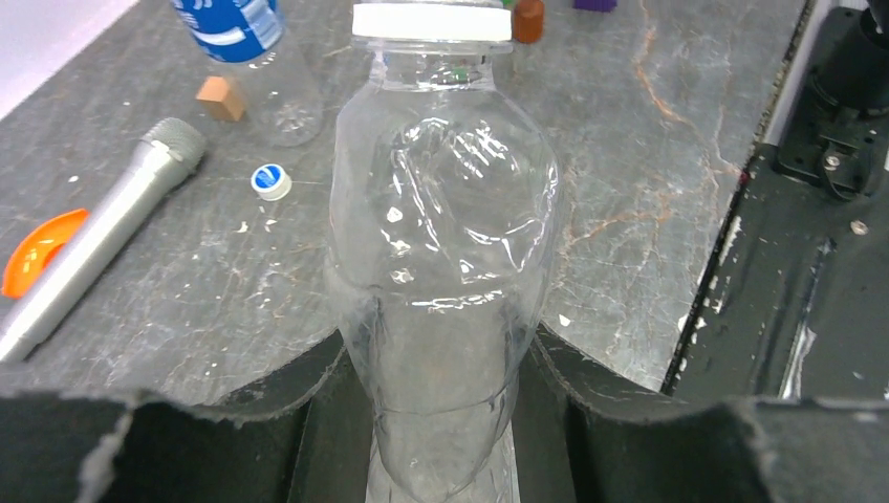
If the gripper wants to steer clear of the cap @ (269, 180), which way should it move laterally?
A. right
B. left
A

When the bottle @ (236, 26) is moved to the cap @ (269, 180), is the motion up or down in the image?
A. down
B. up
A

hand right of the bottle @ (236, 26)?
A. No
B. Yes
B

